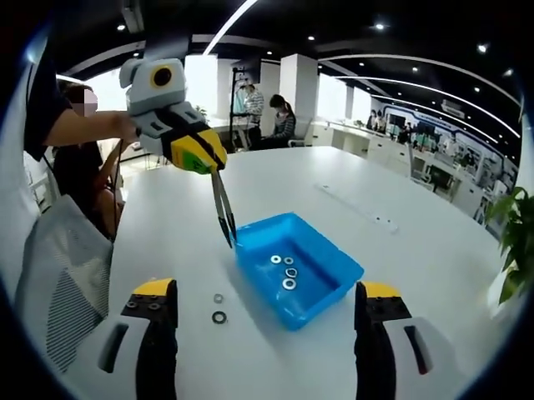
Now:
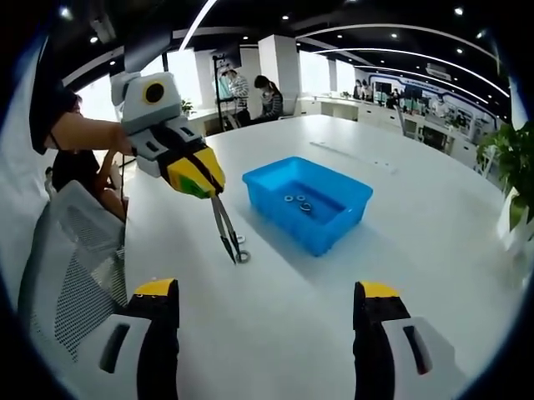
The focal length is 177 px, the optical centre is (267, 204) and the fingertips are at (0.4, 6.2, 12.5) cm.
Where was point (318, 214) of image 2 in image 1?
[302, 284]
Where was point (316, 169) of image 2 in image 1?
[310, 232]
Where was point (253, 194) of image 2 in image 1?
[238, 252]
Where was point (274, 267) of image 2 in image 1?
[247, 335]
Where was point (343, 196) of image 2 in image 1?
[333, 268]
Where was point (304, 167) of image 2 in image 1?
[299, 226]
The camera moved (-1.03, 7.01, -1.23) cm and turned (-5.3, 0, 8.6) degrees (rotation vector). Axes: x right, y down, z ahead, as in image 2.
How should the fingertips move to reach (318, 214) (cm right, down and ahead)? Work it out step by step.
Match in image 1: (302, 284)
Lens distortion: too large to triangulate
Depth ≈ 26.4 cm
Right of the camera ≈ 7.8 cm
Down from the camera ≈ 1.6 cm
Offset = (right, down, depth) - fingertips = (7.8, 1.6, 26.4) - (0.4, 6.2, 12.5) = (7.4, -4.6, 13.9) cm
Between the fingers? no
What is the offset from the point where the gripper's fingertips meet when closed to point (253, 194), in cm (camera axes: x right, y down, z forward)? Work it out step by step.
Match in image 1: (238, 252)
Lens distortion: small
With the camera's turn undone = (238, 252) rotated by (5.3, 0, -8.6) degrees = (245, 239)
Parallax in y = 239 - 194 = 45 px
Pixels from centre = 239 - 204 = 35 px
Depth = (focal length · move down - pixels from centre · move ahead) / parallax = (177 · 7.01 - 35 · (-1.23)) / 45 = (1240.77 - (-43.05)) / 45 = 1283.82 / 45 = 28.5 cm
Right of the camera = (x - centre x) · depth / focal length = (253 - 267) · 28.5 / 177 = -2.3 cm
Down from the camera = (y - centre y) · depth / focal length = (194 - 204) · 28.5 / 177 = -1.6 cm
Offset = (right, down, depth) - fingertips = (-2.3, -1.6, 28.5) - (0.4, 6.2, 12.5) = (-2.7, -7.8, 16.0) cm
Between the fingers? no
